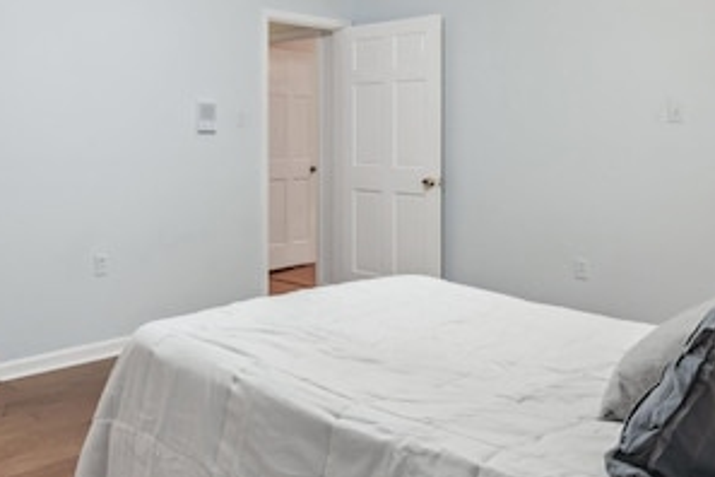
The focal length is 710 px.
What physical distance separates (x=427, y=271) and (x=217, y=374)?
3212 mm

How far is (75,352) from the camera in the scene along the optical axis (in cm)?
381

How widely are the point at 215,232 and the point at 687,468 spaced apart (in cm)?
352

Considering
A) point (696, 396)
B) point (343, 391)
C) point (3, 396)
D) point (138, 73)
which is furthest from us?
point (138, 73)

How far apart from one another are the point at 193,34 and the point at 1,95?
1.35 metres

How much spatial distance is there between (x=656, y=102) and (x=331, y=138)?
7.05 ft

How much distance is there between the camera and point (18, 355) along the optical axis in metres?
3.55

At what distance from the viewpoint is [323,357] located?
198 centimetres

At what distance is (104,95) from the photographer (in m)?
3.77

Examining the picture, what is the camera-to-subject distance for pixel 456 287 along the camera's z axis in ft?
9.74

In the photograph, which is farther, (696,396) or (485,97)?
(485,97)

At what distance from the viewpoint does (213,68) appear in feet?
14.3

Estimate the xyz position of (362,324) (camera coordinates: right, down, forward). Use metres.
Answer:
(0.00, 0.26, 2.36)

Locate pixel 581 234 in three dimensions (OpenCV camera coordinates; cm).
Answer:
(122, -5, 448)

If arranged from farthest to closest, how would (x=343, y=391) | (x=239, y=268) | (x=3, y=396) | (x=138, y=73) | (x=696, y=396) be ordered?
(x=239, y=268) > (x=138, y=73) > (x=3, y=396) > (x=343, y=391) > (x=696, y=396)

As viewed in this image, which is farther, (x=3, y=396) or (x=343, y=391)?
(x=3, y=396)

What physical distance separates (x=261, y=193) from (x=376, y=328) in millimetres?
2631

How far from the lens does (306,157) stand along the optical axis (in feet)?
23.1

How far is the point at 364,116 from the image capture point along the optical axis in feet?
17.0

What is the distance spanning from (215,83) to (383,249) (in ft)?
5.50

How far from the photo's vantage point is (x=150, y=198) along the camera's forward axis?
13.5 feet

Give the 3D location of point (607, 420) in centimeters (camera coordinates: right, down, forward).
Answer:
(49, 36, 170)
